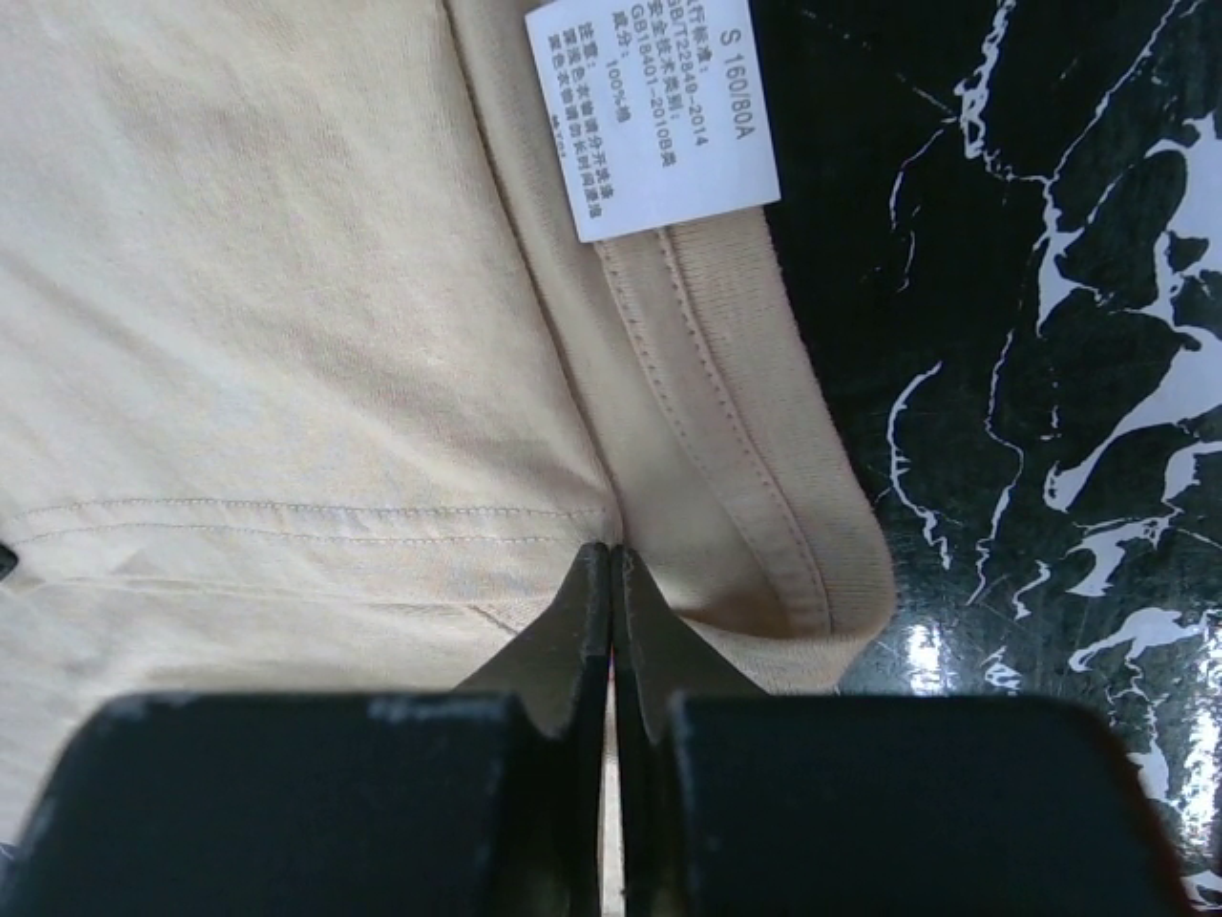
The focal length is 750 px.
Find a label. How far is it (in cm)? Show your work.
Position in the image: (652, 81)
Endpoints: (552, 126), (761, 80)
Apparent size = sqrt((761 - 552)^2 + (126 - 80)^2) = 214 px
True size: about 2.9 cm
Depth = focal length * true size / apparent size = 750 * 2.9 / 214 = 10.2 cm
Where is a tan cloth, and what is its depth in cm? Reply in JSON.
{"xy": [329, 383], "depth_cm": 14.2}
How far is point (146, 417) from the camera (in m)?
0.16
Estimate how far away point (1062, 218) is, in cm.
10.1
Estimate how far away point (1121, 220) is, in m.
0.10
